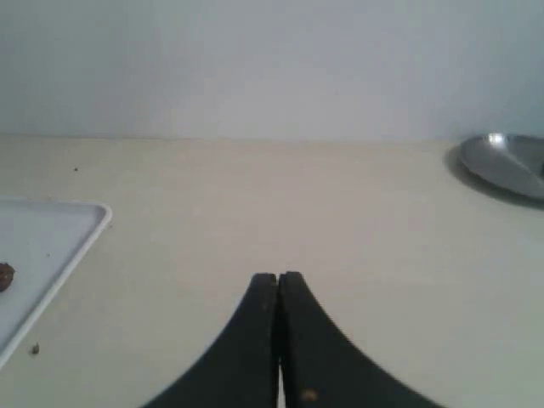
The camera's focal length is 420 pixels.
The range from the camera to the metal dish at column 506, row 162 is 60.1 centimetres.
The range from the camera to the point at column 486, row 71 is 60.7 centimetres.
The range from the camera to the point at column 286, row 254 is 43.7 centimetres.
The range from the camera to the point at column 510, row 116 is 64.4 centimetres.
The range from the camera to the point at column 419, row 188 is 55.4 centimetres.
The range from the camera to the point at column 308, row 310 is 9.3 centimetres.
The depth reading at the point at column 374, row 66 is 61.1 centimetres.
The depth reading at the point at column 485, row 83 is 61.7 centimetres.
